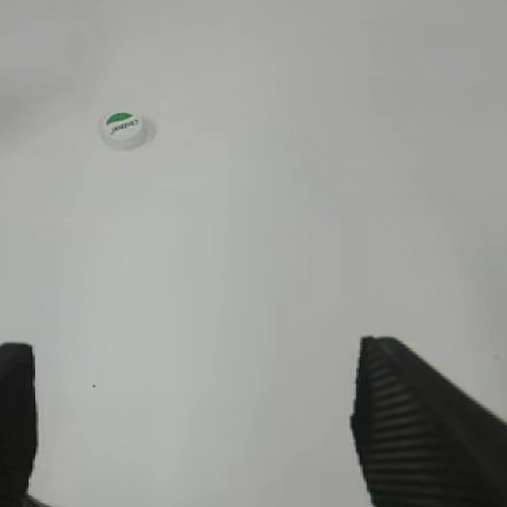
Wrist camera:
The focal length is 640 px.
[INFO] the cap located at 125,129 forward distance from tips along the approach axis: 37.8 cm
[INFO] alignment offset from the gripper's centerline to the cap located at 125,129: 4.8 cm to the left; 3.9 cm down
